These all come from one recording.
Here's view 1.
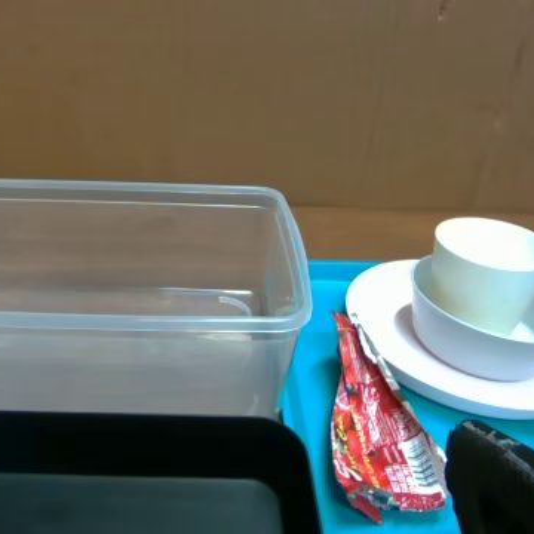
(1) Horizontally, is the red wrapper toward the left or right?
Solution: right
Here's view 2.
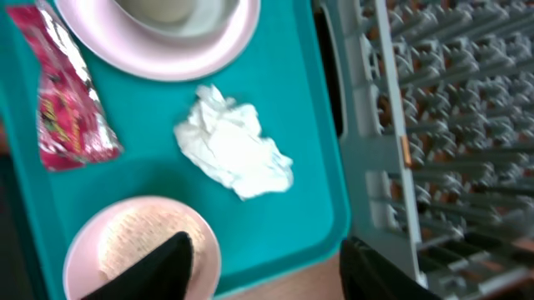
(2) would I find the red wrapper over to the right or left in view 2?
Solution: left
